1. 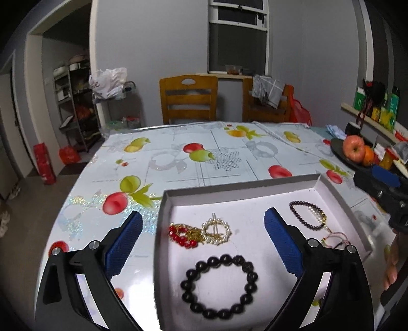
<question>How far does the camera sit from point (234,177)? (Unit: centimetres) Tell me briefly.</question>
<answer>30.6 cm.</answer>
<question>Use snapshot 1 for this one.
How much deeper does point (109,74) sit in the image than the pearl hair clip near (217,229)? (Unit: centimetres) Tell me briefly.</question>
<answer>Looks like 54.7 cm.</answer>
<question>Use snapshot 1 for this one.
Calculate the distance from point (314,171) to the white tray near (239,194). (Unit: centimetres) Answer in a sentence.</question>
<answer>It's about 23.0 cm.</answer>
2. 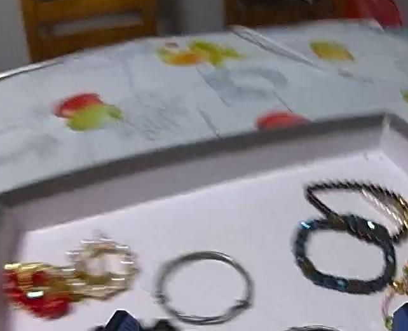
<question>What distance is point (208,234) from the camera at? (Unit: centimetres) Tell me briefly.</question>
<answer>Depth: 23.3 cm.</answer>
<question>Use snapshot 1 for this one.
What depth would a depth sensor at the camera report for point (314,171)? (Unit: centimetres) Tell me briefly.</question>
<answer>31.7 cm from the camera.</answer>
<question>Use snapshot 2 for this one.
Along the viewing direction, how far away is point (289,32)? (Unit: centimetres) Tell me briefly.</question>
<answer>Looks like 57.5 cm.</answer>
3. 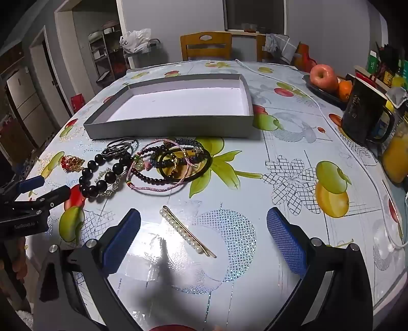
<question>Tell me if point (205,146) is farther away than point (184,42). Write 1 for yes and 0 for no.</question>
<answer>0</answer>
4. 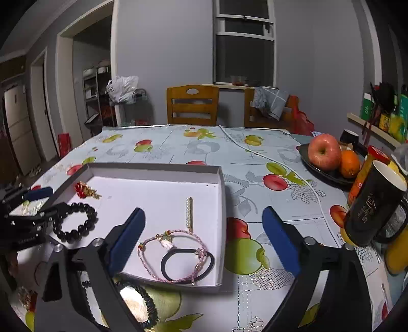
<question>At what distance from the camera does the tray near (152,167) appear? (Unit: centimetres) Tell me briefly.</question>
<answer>Estimated at 27.5 cm.</answer>
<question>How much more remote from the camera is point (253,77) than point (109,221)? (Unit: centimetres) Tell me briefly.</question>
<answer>Roughly 93.4 cm farther from the camera.</answer>
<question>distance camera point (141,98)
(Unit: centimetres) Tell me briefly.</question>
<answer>111.1 cm from the camera.</answer>
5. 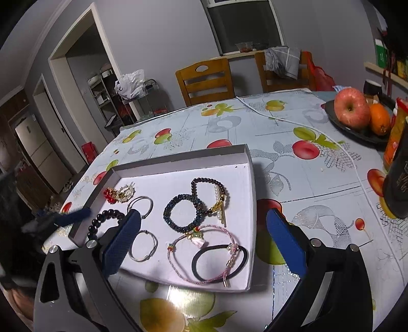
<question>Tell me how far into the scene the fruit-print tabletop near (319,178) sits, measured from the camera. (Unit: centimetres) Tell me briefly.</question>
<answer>17.9 cm.</answer>
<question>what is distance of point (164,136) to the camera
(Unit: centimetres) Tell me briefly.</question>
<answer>Somewhere near 43.0 cm.</answer>
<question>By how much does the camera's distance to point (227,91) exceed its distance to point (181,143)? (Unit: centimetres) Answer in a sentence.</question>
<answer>Point (227,91) is farther by 65.0 cm.</answer>
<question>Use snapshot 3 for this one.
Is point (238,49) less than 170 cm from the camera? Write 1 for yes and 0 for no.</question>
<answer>1</answer>
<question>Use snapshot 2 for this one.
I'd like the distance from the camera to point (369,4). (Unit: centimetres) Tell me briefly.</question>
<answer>Estimated at 108.3 cm.</answer>
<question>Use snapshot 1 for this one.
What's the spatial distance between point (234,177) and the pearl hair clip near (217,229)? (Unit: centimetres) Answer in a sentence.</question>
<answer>It's about 12.6 cm.</answer>
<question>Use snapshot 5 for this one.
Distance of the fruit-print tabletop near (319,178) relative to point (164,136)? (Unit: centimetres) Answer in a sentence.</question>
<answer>It's about 38.6 cm.</answer>
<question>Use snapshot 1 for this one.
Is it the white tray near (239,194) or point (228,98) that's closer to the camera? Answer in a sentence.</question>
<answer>The white tray near (239,194) is nearer.</answer>
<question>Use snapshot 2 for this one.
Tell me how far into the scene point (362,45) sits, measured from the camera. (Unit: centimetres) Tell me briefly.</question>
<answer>Somewhere near 53.2 cm.</answer>
